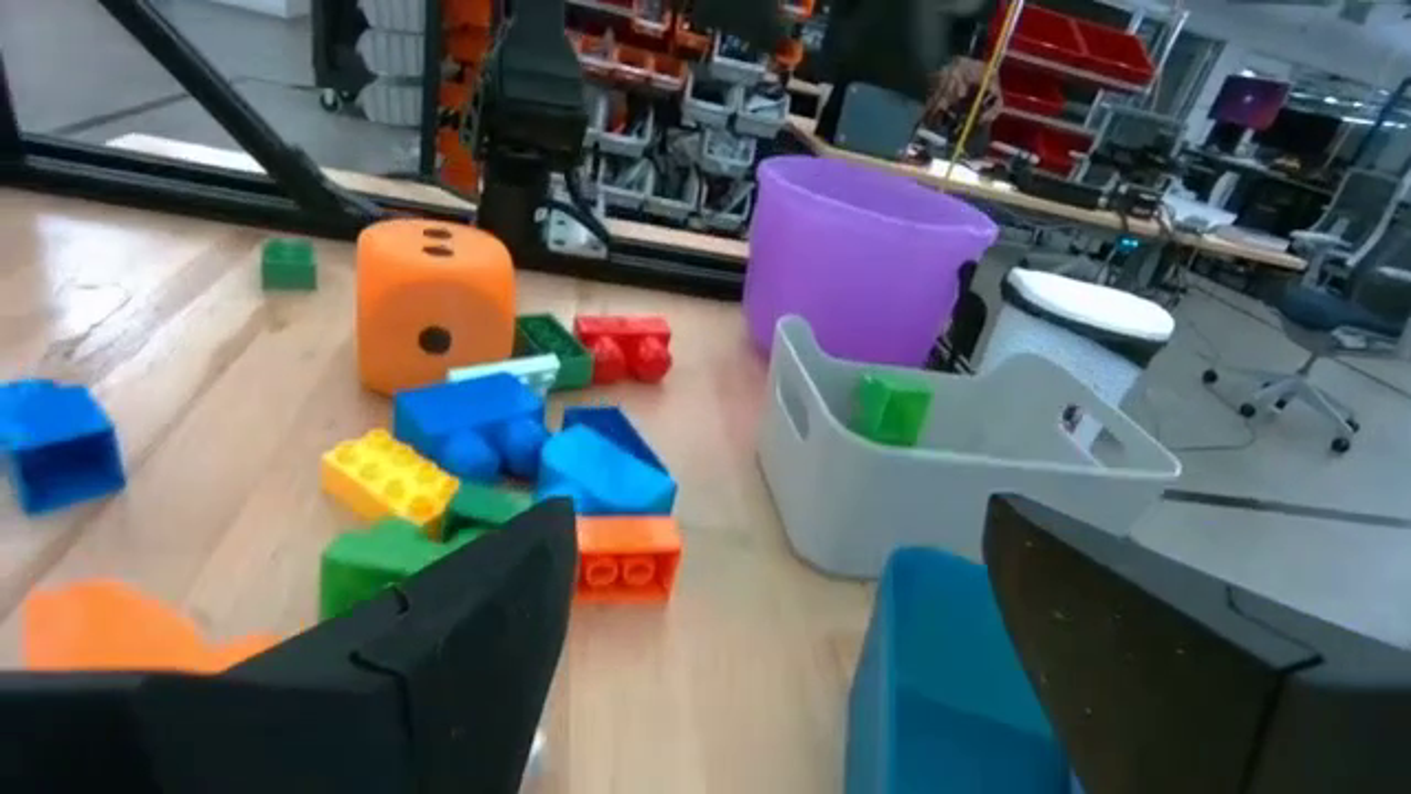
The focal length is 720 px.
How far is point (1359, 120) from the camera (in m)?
4.38
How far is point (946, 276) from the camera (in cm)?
48.2
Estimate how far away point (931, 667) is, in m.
0.29
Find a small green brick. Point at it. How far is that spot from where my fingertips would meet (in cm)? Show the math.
Where the fingertips would meet: pixel (778, 523), depth ≈ 10.9 cm
Small green brick: pixel (891, 406), depth ≈ 40.3 cm
Forward = object depth − fingertip depth = 40.3 − 10.9 = 29.4 cm
Right of the fingertips ≈ 9.3 cm
Down from the fingertips ≈ -1.5 cm
Straight-line distance = √(forward² + right² + down²) = √(29.4² + 9.3² + (-1.5)²) = 30.9 cm
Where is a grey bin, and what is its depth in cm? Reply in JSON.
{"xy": [953, 464], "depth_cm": 31.1}
